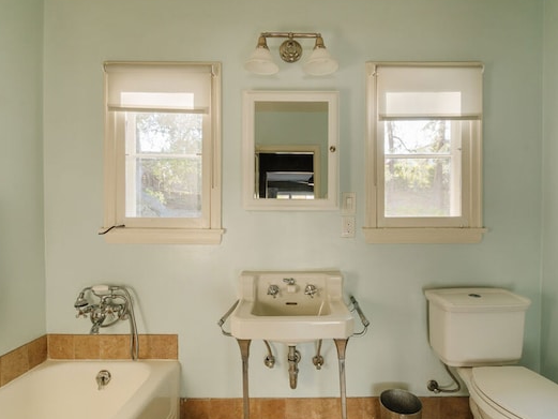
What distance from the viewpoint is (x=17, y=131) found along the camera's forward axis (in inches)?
61.6

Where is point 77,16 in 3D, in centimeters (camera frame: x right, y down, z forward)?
(-109, -105, 170)

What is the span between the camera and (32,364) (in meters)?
1.61

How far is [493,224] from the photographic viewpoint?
5.17ft

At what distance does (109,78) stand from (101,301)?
3.92ft

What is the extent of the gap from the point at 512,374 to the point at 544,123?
1.31 m

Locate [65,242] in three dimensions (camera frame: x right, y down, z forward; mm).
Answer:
(-1164, 184, 1700)

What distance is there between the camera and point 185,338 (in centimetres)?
166

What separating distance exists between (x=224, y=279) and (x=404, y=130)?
1.29m

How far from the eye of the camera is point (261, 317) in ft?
4.14

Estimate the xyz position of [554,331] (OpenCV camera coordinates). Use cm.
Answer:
(145, 64, 146)

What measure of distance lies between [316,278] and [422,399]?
2.99 ft

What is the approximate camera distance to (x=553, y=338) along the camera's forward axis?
1.47 meters

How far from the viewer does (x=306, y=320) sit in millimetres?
1222

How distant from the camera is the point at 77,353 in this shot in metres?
1.68

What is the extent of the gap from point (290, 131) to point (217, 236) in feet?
2.28

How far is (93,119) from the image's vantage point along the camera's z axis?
1.70m

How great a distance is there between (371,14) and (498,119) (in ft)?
2.99
